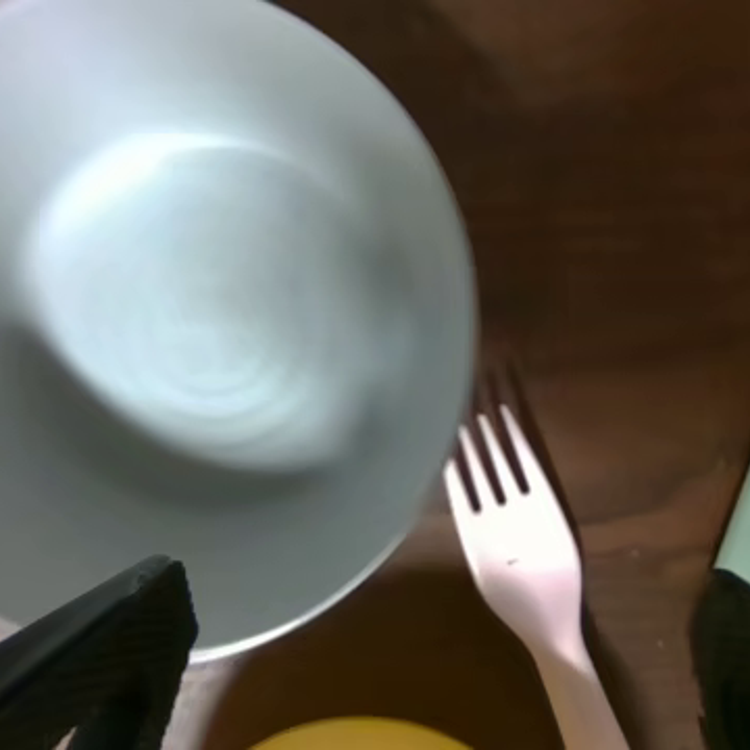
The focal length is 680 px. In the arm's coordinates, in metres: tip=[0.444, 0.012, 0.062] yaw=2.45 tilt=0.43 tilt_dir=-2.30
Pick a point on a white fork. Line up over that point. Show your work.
White fork: pixel (519, 551)
Going straight down, the gripper lands at: (429, 514)
Offset right in the image ~ 0.023 m
Offset up in the image ~ -0.009 m
Image right, in the arm's axes = (cos(yaw), sin(yaw)) = (cos(2.45), sin(2.45)) = (-0.770, 0.638)
Image up, in the arm's axes = (-sin(yaw), cos(yaw)) = (-0.638, -0.770)
Move = offset right * image right + offset up * image up = 0.023 * (-0.770, 0.638) + (-0.009) * (-0.638, -0.770) = (-0.012, 0.022) m
Target = tip + move = (0.444, 0.012) + (-0.012, 0.022) = (0.432, 0.034) m
Distance to move = sqrt((-0.012)**2 + 0.022**2) = 0.025 m
Already lined up (within 0.02 m)? 0.025 >= 0.02, so no
